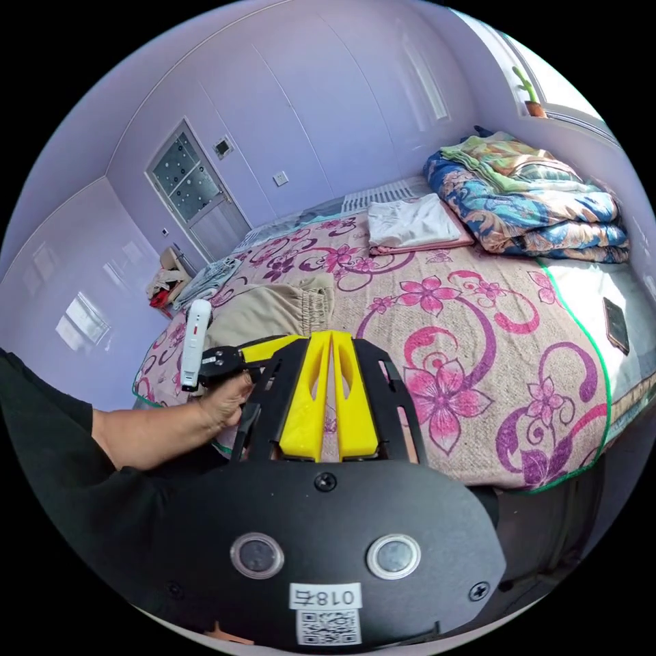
Operator: How far does the camera sit from the spot at pixel x=298, y=225? Give it in millimeters.
Robot: 1099
Operator: The spot at pixel x=475, y=383 vs the spot at pixel x=191, y=299, which is nearer the lens?
Robot: spot at pixel x=475, y=383
Operator: Is the spot at pixel x=377, y=213 set back farther from the camera than the spot at pixel x=368, y=181? Answer yes or no.
Robot: No
Operator: Find the depth of the spot at pixel x=424, y=322. Give it in millimeters.
Robot: 330
Operator: Tell me the distance between the camera and the spot at pixel x=455, y=200. Give it in millimeters.
Robot: 485
Operator: How far is the spot at pixel x=191, y=299 away from the spot at pixel x=424, y=322? Give it in millimeters.
Robot: 1075
Operator: What's the distance between the spot at pixel x=298, y=225 and the spot at pixel x=455, y=200? Give it in millimeters.
Robot: 913
